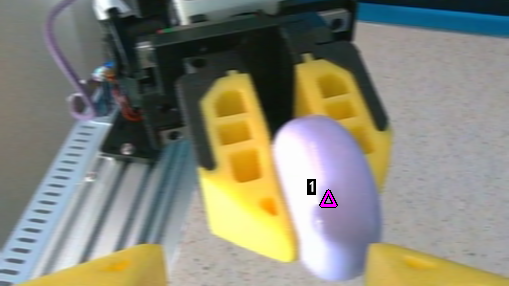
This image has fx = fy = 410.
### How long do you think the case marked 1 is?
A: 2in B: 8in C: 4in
A

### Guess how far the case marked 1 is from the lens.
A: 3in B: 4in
B

